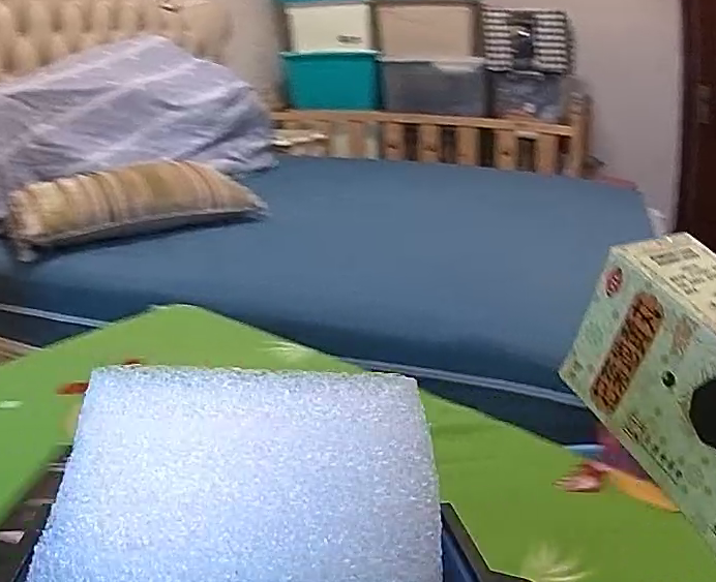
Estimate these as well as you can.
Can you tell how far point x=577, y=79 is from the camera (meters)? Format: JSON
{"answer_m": 3.721}
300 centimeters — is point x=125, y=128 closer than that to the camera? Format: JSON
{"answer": true}
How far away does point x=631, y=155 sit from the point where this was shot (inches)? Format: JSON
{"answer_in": 146.1}
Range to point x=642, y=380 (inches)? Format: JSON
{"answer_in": 6.8}
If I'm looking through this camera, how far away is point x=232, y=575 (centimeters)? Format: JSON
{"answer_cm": 8.6}
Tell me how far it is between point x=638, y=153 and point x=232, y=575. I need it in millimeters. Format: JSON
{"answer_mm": 4137}
